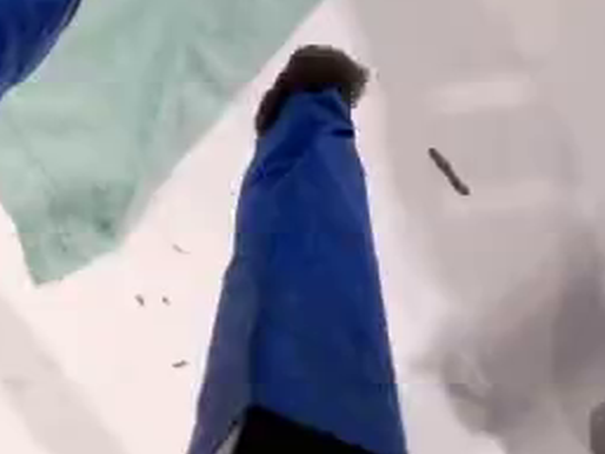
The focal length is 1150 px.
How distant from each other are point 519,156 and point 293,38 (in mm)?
63

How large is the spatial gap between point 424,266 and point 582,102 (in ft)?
0.22

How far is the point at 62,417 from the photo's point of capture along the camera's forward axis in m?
0.40

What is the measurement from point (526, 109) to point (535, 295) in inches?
2.18

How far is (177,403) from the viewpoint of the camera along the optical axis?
1.236ft

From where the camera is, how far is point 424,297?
321 mm

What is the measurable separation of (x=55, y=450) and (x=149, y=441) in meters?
0.04

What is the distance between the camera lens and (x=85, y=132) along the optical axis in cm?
32.3

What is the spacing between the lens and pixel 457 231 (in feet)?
1.00

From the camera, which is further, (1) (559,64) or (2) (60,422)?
(2) (60,422)

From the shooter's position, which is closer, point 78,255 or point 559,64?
point 559,64

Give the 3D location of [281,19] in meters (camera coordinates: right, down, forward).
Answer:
(-0.005, -0.051, 0.283)

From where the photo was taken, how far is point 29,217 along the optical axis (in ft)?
1.14

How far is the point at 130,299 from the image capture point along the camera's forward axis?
0.36 metres

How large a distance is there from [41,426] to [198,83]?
0.16m

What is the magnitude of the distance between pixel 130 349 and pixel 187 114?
9.5 centimetres

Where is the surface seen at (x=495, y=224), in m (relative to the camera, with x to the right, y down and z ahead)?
(0.050, -0.001, 0.300)

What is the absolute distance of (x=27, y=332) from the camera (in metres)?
0.38

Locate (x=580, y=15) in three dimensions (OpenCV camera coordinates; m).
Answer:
(0.063, -0.048, 0.261)

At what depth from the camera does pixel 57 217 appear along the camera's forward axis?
34.5 centimetres
